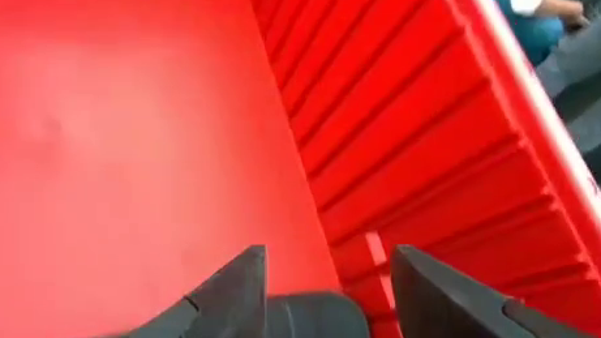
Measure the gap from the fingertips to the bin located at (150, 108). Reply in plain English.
Straight-line range from the fingertips to the bin located at (150, 108): 27.7 centimeters.
